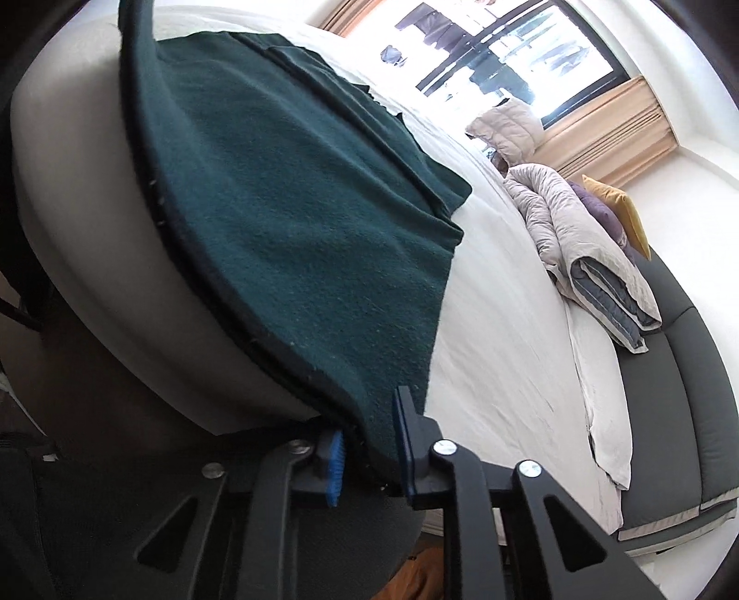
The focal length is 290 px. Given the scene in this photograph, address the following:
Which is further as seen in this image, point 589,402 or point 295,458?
point 589,402

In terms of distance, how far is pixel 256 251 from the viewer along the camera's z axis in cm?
14.0

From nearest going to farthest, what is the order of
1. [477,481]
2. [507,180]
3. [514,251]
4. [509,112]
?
[477,481]
[514,251]
[507,180]
[509,112]

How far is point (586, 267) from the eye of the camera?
786 millimetres

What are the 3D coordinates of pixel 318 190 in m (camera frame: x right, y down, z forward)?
(-0.040, -0.101, 0.200)

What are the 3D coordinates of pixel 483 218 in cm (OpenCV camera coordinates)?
(23.4, -21.5, 52.8)

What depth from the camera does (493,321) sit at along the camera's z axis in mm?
338

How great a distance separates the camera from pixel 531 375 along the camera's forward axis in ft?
1.211

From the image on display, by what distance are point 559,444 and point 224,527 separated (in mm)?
505

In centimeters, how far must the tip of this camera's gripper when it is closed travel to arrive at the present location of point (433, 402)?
9.3

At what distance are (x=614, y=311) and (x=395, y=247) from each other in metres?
1.178

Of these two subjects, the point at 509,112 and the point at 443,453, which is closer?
the point at 443,453

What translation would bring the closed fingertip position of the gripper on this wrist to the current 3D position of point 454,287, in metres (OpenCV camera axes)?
(0.091, -0.074, 0.171)

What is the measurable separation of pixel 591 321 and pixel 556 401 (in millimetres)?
705

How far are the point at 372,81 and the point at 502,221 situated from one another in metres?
0.542

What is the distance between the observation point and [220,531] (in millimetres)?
50

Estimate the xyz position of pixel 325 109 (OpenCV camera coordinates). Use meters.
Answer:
(-0.060, -0.280, 0.295)

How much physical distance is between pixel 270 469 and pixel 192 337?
0.077 metres

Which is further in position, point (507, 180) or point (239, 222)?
point (507, 180)

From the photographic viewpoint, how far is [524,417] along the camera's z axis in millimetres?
305

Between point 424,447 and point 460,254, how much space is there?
1.026 feet

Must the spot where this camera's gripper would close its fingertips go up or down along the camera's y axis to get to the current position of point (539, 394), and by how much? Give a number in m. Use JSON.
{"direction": "down", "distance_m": 0.075}

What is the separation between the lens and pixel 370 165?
0.274 m

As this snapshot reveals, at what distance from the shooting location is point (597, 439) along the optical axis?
545 millimetres

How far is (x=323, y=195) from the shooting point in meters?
0.201

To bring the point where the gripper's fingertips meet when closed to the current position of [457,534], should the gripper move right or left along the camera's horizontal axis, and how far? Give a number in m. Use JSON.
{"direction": "right", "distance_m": 0.018}

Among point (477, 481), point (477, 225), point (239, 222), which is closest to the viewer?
point (477, 481)
